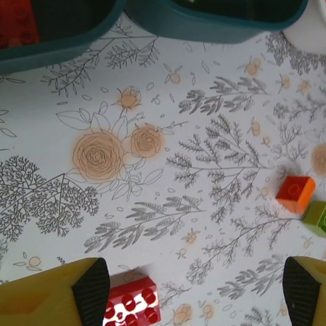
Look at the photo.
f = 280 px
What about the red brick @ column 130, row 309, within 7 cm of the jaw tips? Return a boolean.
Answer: false
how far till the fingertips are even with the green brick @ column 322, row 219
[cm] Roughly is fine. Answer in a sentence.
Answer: Counting only the direction the gripper points, the green brick @ column 322, row 219 is ahead of the jaw tips by 19 cm.
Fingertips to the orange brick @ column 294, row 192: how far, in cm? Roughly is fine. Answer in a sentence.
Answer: The gap between the jaw tips and the orange brick @ column 294, row 192 is about 22 cm.
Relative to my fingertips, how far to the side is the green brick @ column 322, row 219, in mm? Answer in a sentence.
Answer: Relative to the jaws, the side-to-side position of the green brick @ column 322, row 219 is 144 mm right.
